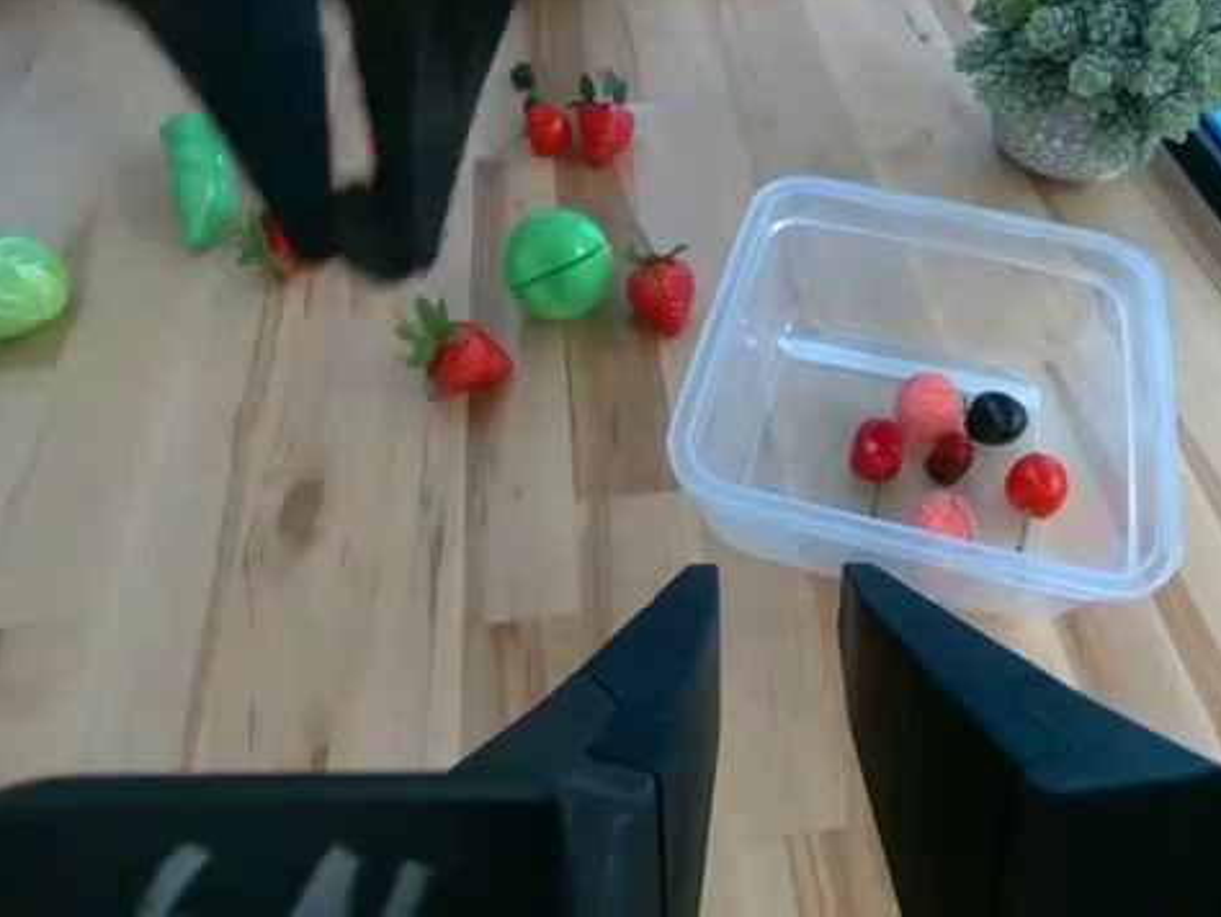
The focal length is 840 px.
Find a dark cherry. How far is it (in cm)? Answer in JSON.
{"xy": [995, 418], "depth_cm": 35.3}
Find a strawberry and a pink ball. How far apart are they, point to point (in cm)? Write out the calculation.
Strawberry: pixel (464, 361), depth ≈ 35.4 cm
Pink ball: pixel (928, 397), depth ≈ 35.6 cm
Offset in the image plane ≈ 19.6 cm
Depth offset = 35.6 - 35.4 = 0.2 cm
Distance = √(offset in the image plane² + depth offset²) = √(19.6² + 0.2²) = 19.6 cm
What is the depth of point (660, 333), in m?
0.393
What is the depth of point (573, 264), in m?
0.364
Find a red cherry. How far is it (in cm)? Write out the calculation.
Location: (1036, 482)
Edges: (1010, 471), (1065, 498)
Span in pixels = √((1065 - 1010)² + (498 - 471)²) = 61 px
True span ≈ 2.4 cm
Depth = focal length · true span / span in pixels = 840 · 2.4 / 61 = 33.0 cm
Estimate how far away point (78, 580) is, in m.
0.312
